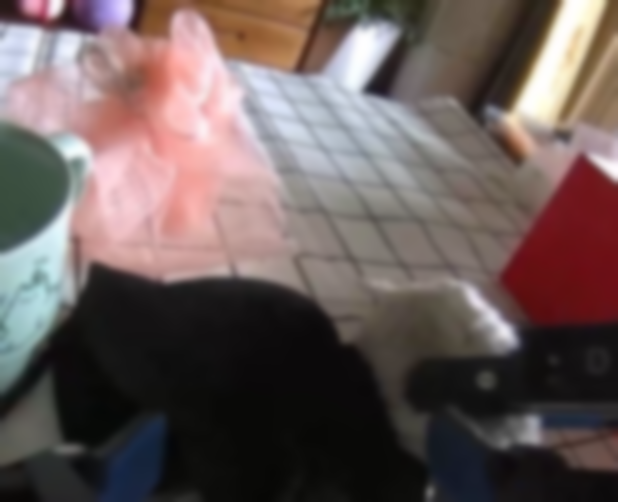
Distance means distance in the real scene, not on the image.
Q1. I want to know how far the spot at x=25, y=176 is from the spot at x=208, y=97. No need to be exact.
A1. 0.10 m.

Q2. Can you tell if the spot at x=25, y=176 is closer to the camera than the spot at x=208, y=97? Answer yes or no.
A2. Yes.

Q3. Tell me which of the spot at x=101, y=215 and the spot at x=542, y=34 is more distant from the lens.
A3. The spot at x=542, y=34.

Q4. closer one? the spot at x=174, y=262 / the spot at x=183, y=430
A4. The spot at x=183, y=430.

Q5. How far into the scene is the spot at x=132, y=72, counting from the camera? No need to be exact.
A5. 0.24 m.

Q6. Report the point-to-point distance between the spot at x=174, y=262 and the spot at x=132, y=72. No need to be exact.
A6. 0.09 m.

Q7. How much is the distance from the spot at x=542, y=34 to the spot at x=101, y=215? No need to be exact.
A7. 1.70 m.

